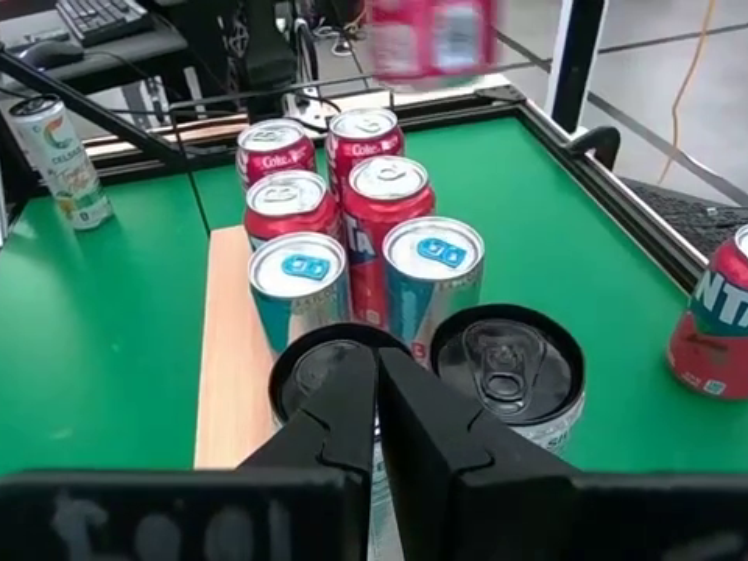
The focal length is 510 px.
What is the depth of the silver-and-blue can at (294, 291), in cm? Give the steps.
Physical size ≈ 5.0 cm
Edges: (255, 304), (347, 274)
Size in the image = √((347 − 255)² + (304 − 274)²) = 97 px
Distance from the camera = focal length × physical size ÷ size in the image = 510 × 5.0 ÷ 97 = 26.3 cm
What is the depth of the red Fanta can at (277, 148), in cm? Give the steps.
Physical size ≈ 5.9 cm
Edges: (237, 160), (309, 140)
Size in the image = √((309 − 237)² + (160 − 140)²) = 75 px
Distance from the camera = focal length × physical size ÷ size in the image = 510 × 5.9 ÷ 75 = 40.1 cm
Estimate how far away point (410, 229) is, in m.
0.27
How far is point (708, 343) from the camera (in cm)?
35.3
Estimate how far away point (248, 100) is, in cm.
72.7
